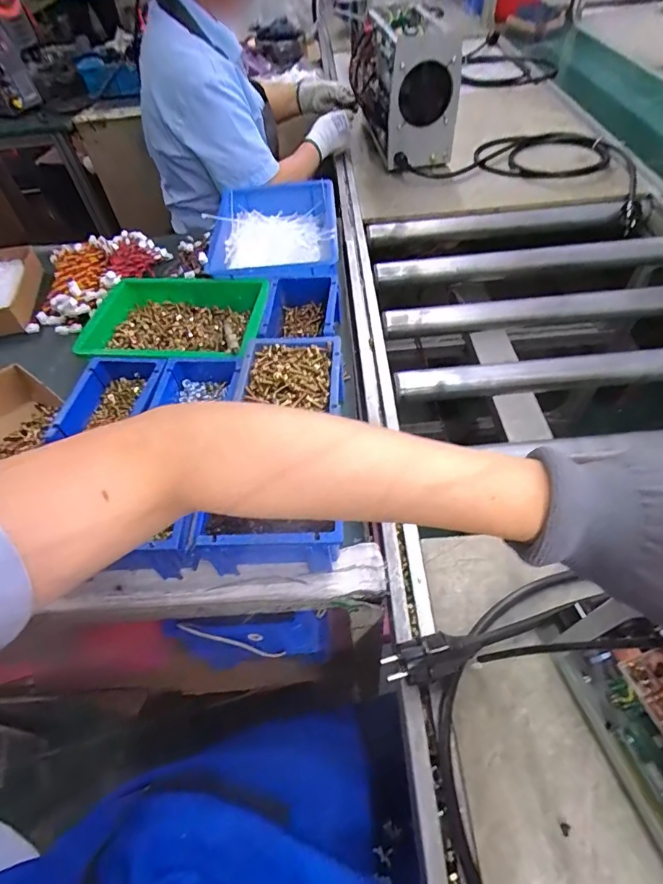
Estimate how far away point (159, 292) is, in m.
0.62
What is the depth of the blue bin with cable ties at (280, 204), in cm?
79.4
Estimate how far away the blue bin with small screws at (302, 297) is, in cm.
65.4
